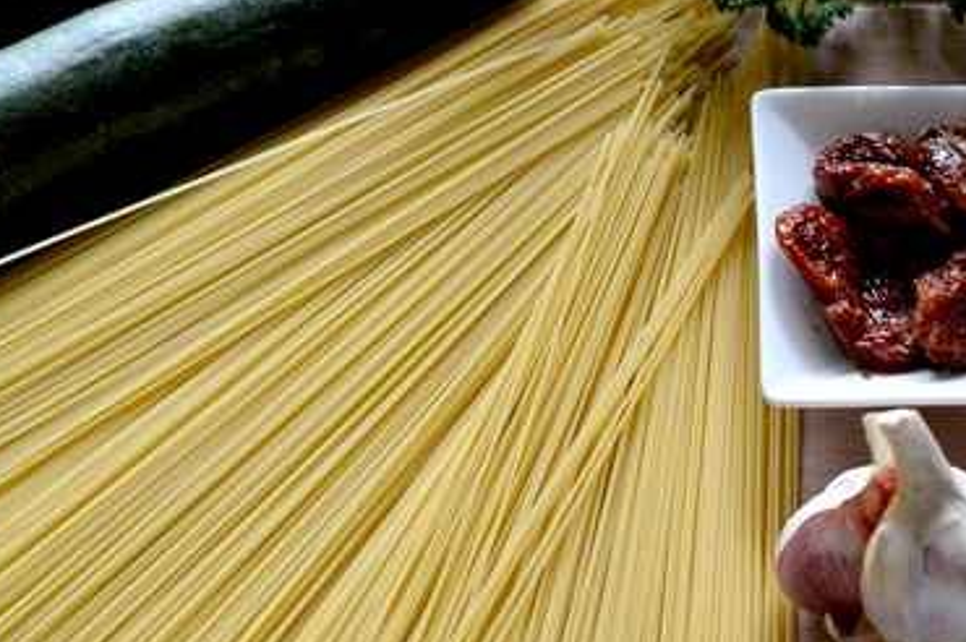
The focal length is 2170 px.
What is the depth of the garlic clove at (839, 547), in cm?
46.0
